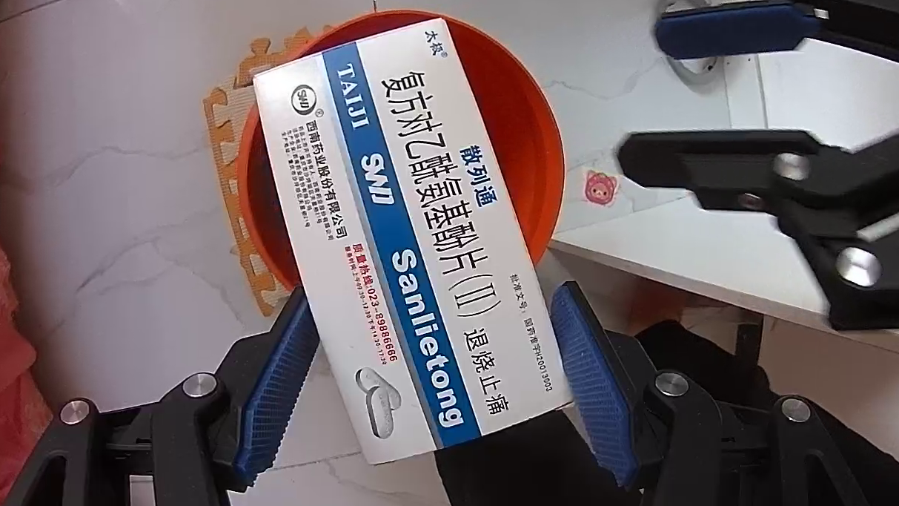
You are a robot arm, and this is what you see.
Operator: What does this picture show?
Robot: A gripper with blue pads holds a white and blue box with Chinese writing above a round orange container on a pale marble-patterned floor.
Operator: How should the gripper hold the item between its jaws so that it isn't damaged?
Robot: Grip it by its two long sides with light, even pressure so the thin cardboard doesn't get crushed.
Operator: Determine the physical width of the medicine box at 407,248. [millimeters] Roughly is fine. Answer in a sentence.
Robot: The estimated width of the medicine box at 407,248 is 51 millimeters.
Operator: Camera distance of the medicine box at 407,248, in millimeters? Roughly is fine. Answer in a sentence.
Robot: The medicine box at 407,248 sits 101 millimeters from the camera.
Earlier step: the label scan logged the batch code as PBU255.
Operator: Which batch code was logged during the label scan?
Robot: PBU255
